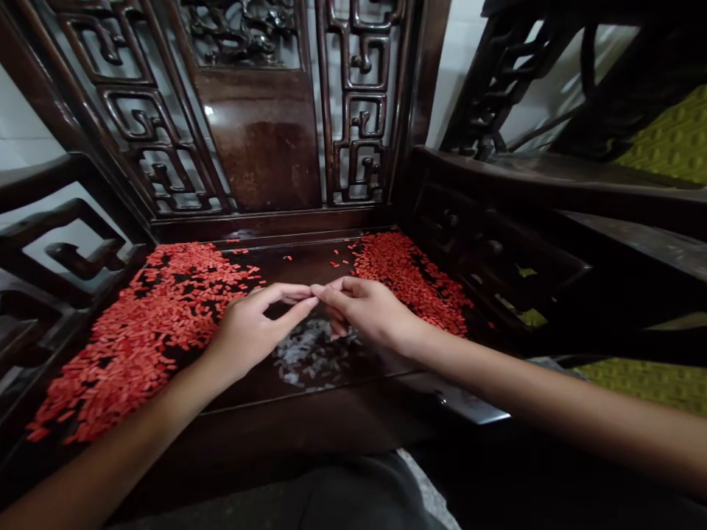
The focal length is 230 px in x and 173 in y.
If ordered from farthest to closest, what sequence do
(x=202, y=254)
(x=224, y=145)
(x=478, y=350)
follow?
(x=202, y=254) → (x=224, y=145) → (x=478, y=350)

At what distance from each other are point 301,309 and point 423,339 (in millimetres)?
130

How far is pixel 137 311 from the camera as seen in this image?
32.1 cm

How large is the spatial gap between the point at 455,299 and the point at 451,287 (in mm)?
29

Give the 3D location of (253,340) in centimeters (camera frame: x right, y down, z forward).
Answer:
(-9.7, 9.6, 21.7)

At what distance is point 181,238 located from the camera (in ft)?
1.584

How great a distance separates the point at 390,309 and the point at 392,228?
40.1 cm

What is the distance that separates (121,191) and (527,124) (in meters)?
0.884

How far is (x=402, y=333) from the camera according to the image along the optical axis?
0.655 feet

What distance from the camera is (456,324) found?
349mm

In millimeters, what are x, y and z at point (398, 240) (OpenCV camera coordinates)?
(101, -76, 534)

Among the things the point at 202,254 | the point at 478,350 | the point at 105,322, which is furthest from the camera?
the point at 202,254

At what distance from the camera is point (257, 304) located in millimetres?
227

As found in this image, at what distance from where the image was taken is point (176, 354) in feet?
0.931

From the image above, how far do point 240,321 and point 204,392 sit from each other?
0.084 m

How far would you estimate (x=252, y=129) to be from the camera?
365mm

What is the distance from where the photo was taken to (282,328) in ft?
0.766

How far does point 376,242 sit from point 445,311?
0.249 metres

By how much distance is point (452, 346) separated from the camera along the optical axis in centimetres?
18.6

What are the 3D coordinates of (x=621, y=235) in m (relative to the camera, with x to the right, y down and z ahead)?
(0.269, -0.040, 0.250)

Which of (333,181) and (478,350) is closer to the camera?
(478,350)

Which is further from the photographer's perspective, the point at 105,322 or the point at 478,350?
the point at 105,322

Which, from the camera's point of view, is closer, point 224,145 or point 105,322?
point 105,322
